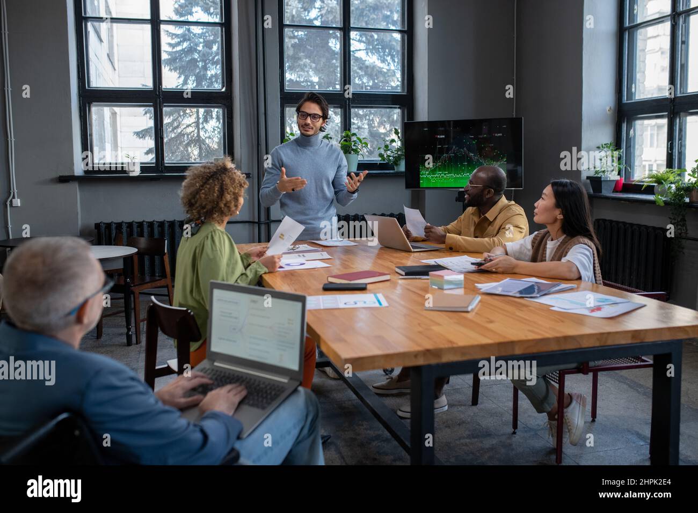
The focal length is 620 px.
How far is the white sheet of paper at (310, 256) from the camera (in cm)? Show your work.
Endpoints: (281, 259), (329, 254)
Actual size ≈ 25.7 cm
Apparent size = √((329 - 281)² + (259 - 254)²) = 48 px
Depth = focal length × actual size / apparent size = 620 × 25.7 / 48 = 332.0 cm
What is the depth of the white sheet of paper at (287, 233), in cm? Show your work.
Endpoints: (291, 218), (269, 255)
Actual size ≈ 21.6 cm
Apparent size = √((291 - 269)² + (255 - 218)²) = 43 px
Depth = focal length × actual size / apparent size = 620 × 21.6 / 43 = 311.4 cm
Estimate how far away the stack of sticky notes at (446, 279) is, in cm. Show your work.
Endpoints: (429, 279), (464, 279)
Actual size ≈ 14.0 cm
Apparent size = 464 - 429 = 35 px
Depth = focal length × actual size / apparent size = 620 × 14.0 / 35 = 248.0 cm
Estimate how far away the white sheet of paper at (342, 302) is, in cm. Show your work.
Endpoints: (306, 303), (385, 299)
Actual size ≈ 29.2 cm
Apparent size = √((385 - 306)² + (303 - 299)²) = 79 px
Depth = focal length × actual size / apparent size = 620 × 29.2 / 79 = 229.2 cm
